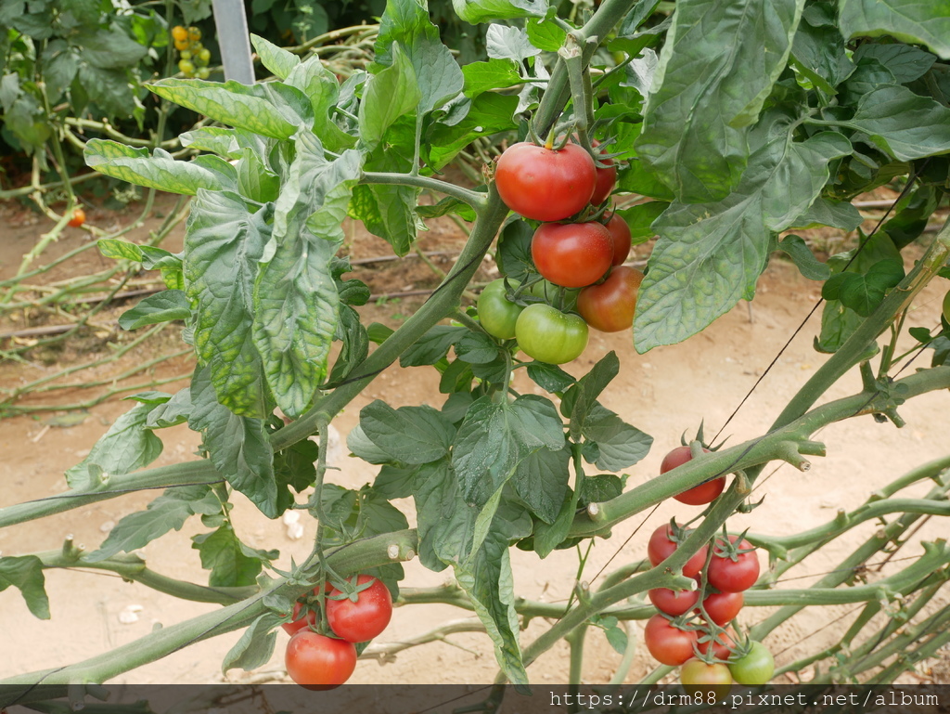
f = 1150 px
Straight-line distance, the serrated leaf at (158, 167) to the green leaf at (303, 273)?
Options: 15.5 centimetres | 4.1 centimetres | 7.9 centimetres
15.5 centimetres
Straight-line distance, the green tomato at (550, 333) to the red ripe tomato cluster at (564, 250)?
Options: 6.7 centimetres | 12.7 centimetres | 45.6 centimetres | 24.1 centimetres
6.7 centimetres
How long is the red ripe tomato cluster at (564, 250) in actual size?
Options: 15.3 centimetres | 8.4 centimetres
15.3 centimetres
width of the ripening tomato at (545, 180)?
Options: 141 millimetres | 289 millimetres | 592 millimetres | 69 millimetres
69 millimetres
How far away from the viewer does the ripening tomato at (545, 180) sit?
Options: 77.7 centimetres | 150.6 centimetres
77.7 centimetres
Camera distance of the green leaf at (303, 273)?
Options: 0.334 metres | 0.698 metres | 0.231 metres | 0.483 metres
0.698 metres
